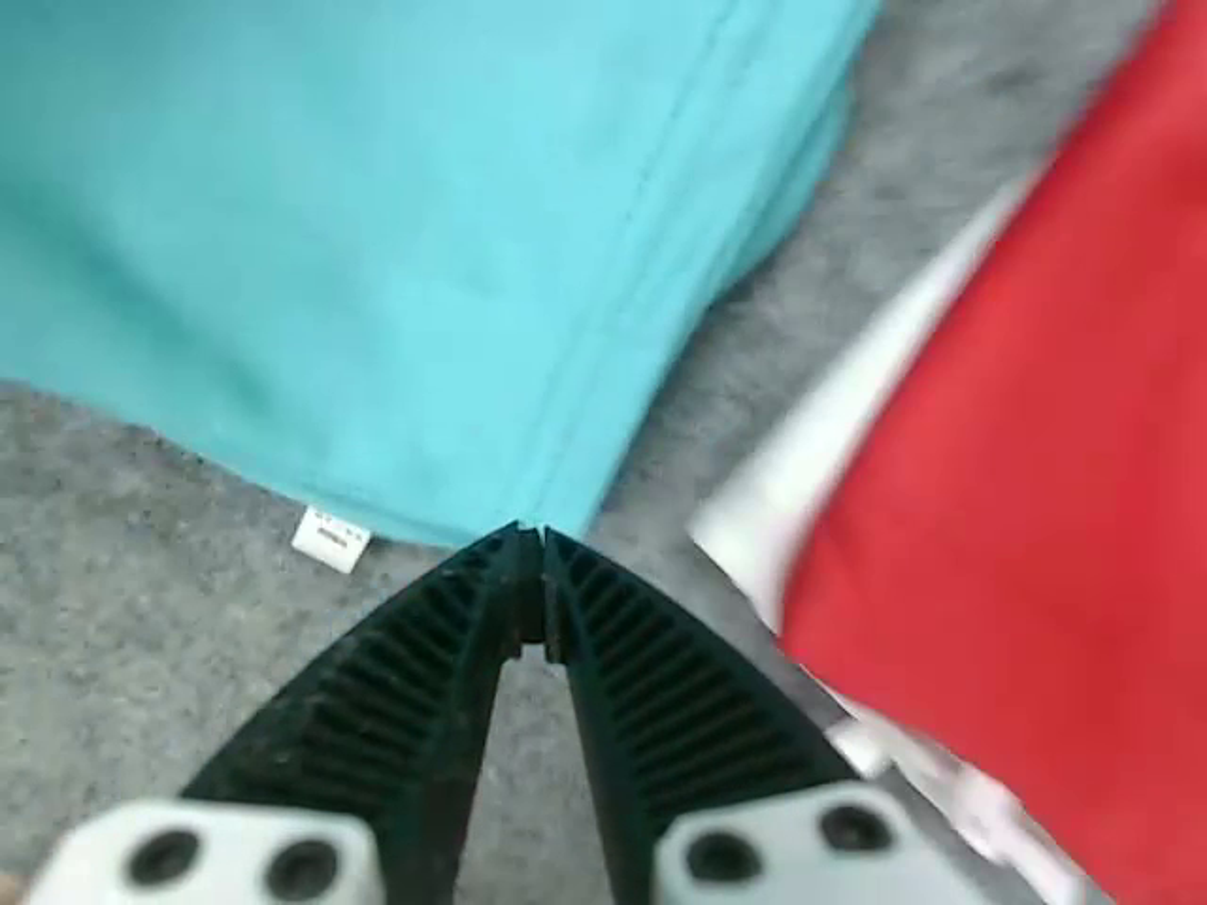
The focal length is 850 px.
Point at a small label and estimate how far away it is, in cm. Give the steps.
Pixel: (332, 542)
Edge pixels: (301, 524), (360, 554)
Span in pixels = √((360 − 301)² + (554 − 524)²) = 66 px
True span ≈ 1.4 cm
Distance = focal length × true span ÷ span in pixels = 850 × 1.4 ÷ 66 = 18.0 cm
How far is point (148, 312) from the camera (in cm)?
16.2
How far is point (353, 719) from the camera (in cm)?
9.1
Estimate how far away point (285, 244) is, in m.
0.162
